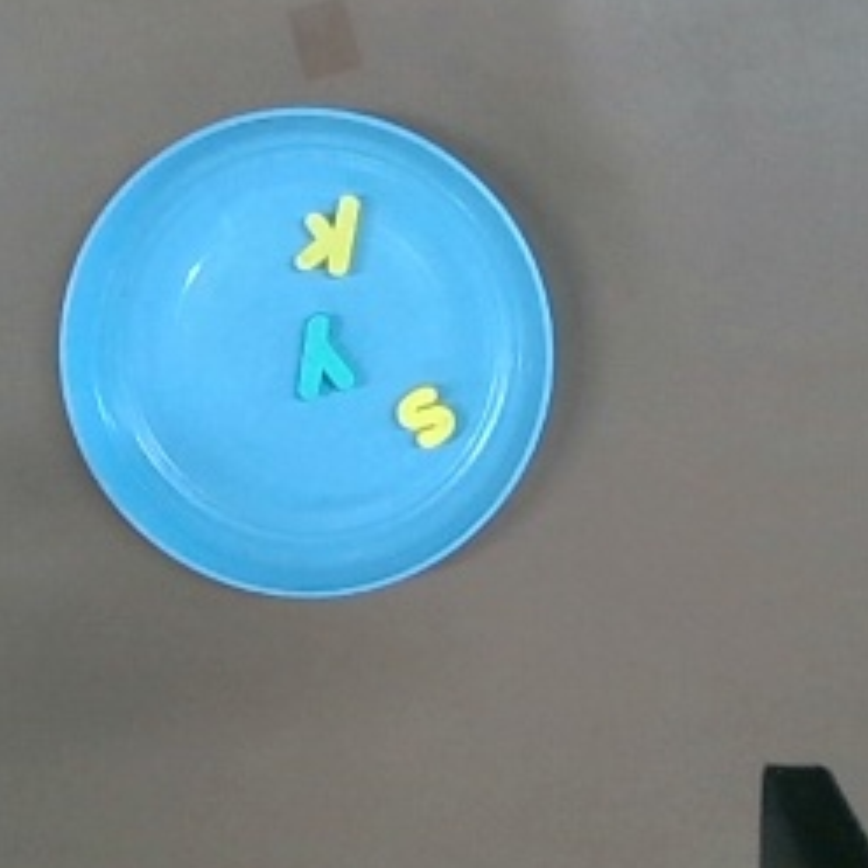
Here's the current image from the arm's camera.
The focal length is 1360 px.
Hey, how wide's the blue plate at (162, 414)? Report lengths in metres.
0.20
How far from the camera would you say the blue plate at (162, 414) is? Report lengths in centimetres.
56
